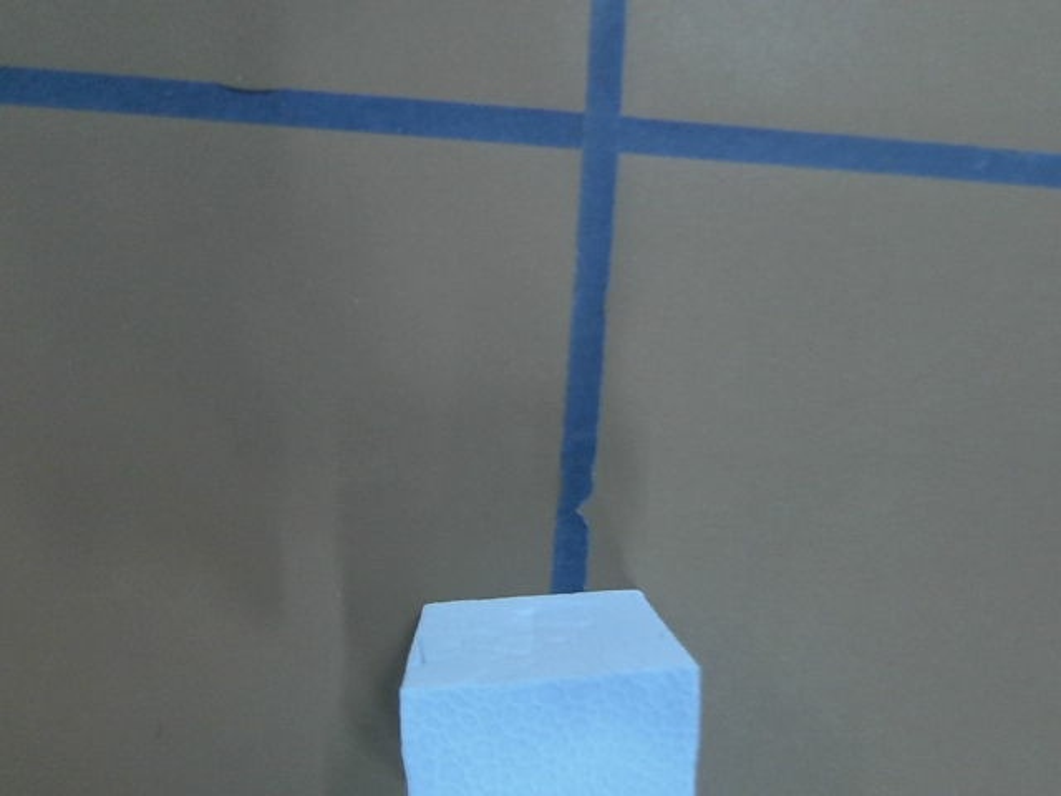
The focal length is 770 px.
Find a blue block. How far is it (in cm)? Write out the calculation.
Location: (557, 695)
Opposite edges: (402, 693), (698, 693)
Size in the image = 698 - 402 = 296 px
True size ~ 6.2 cm
Distance from the camera = focal length * true size / size in the image = 770 * 6.2 / 296 = 16.1 cm
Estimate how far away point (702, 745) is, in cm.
22.3
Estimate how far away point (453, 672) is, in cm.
16.5
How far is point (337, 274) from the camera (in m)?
0.213
